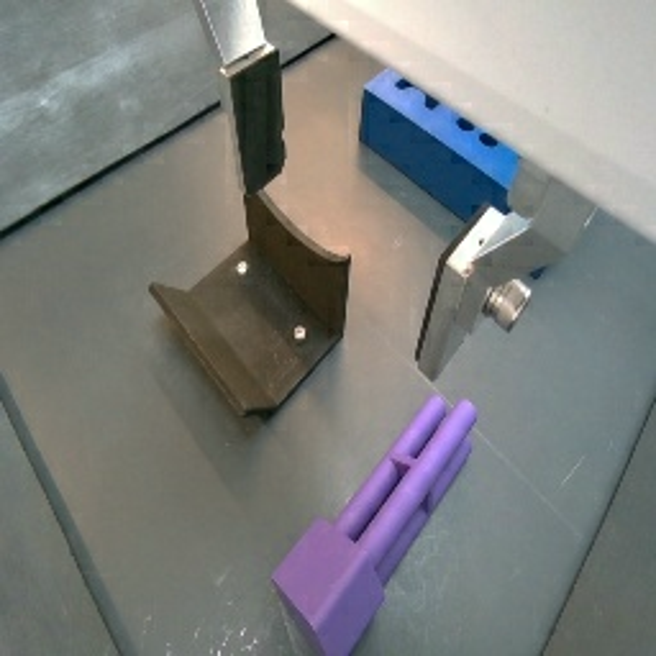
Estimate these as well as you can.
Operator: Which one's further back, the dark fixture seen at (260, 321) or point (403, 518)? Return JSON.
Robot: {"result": "dark fixture seen at (260, 321)"}
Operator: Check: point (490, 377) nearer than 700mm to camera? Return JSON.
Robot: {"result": true}
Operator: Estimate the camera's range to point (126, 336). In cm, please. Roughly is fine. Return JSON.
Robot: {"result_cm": 34}
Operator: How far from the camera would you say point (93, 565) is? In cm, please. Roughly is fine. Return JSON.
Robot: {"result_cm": 26}
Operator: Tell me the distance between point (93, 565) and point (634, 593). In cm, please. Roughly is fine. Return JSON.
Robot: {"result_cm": 33}
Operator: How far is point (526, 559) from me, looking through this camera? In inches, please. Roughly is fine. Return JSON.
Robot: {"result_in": 11}
